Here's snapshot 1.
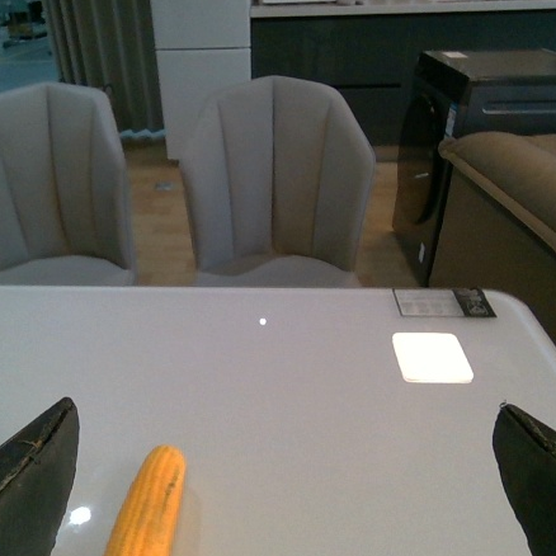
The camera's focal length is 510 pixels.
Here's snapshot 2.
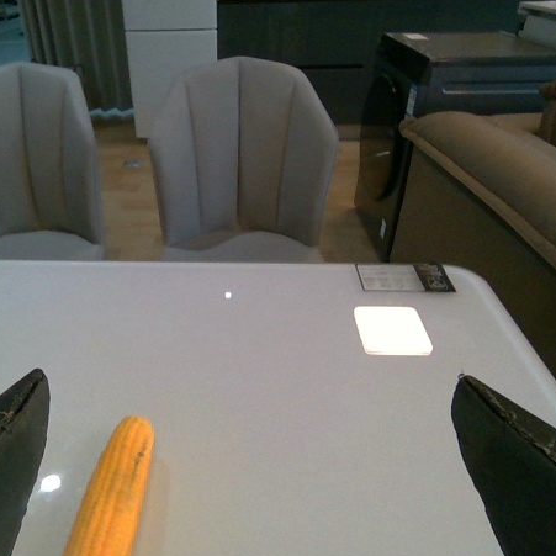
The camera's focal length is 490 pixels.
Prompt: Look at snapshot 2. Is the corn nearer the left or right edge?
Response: left

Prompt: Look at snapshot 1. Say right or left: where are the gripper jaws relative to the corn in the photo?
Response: right

